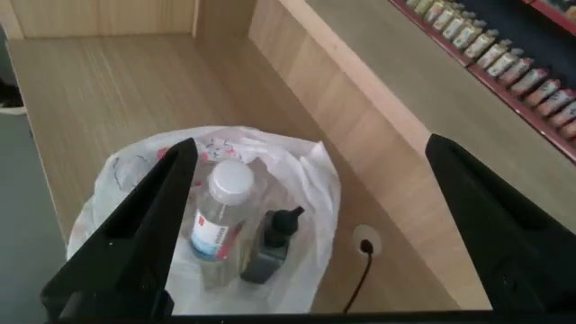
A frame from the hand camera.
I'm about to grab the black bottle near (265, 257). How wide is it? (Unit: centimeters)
4 centimeters wide.
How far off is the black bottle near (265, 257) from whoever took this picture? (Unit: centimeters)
Approximately 34 centimeters.
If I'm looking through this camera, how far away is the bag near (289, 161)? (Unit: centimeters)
It's 39 centimeters away.
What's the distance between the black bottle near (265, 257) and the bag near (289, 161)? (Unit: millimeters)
Somewhere around 126 millimeters.
